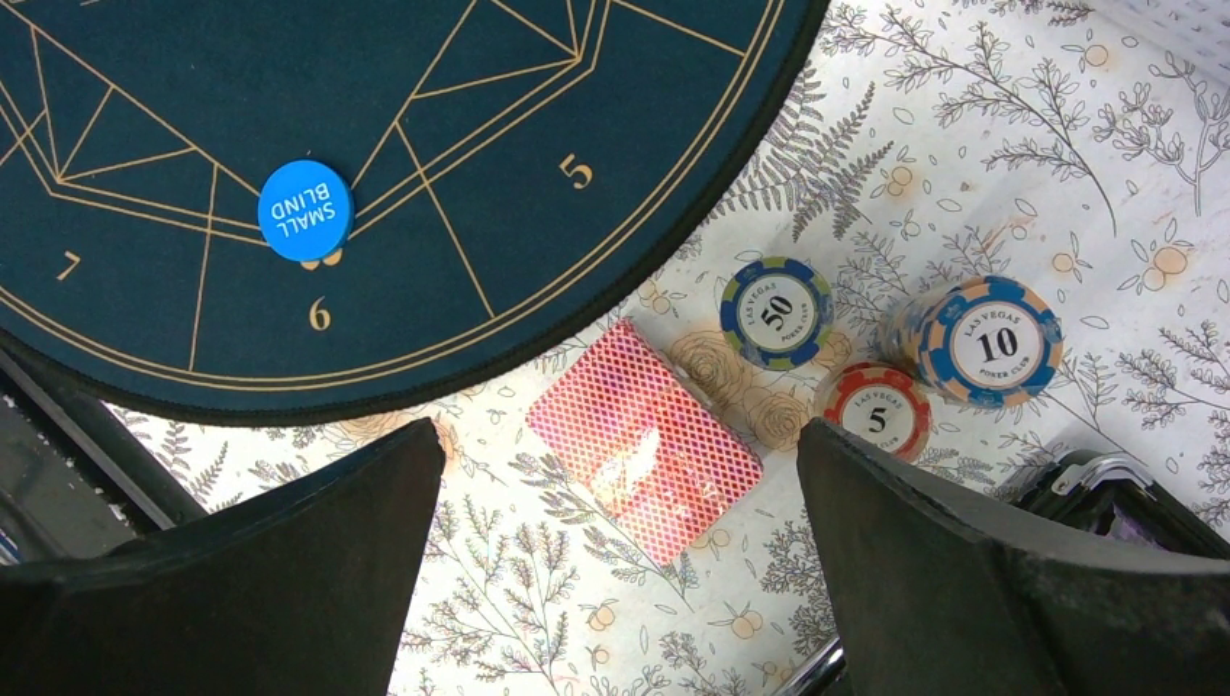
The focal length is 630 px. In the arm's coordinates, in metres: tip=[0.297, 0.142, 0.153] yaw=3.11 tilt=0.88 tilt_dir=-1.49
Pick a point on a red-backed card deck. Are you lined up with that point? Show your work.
Red-backed card deck: pixel (634, 435)
Spot straight below the gripper: (663, 396)
Error right in the image: about -0.012 m
Error up in the image: about -0.017 m
Image right, in the arm's axes = (cos(yaw), sin(yaw)) = (cos(3.11), sin(3.11)) = (-1.000, 0.032)
Image up, in the arm's axes = (-sin(yaw), cos(yaw)) = (-0.032, -1.000)
Move = error right * image right + error up * image up = -0.012 * (-1.000, 0.032) + (-0.017) * (-0.032, -1.000) = (0.013, 0.017) m
Target = tip + move = (0.297, 0.142) + (0.013, 0.017) = (0.310, 0.159) m
Length of the move = sqrt(0.013^2 + 0.017^2) = 0.021 m
Lined up (within 0.02 m)? 0.021 >= 0.02, so no
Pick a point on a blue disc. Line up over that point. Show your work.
Blue disc: pixel (305, 209)
Spot straight below the gripper: (663, 396)
Error right in the image: about -0.177 m
Error up in the image: about 0.092 m
Image right, in the arm's axes = (cos(yaw), sin(yaw)) = (cos(3.11), sin(3.11)) = (-1.000, 0.032)
Image up, in the arm's axes = (-sin(yaw), cos(yaw)) = (-0.032, -1.000)
Move = error right * image right + error up * image up = -0.177 * (-1.000, 0.032) + 0.092 * (-0.032, -1.000) = (0.174, -0.098) m
Target = tip + move = (0.297, 0.142) + (0.174, -0.098) = (0.471, 0.044) m
Length of the move = sqrt(0.174^2 + (-0.098)^2) = 0.200 m
Lined up already (within 0.02 m)? 0.200 >= 0.02, so no
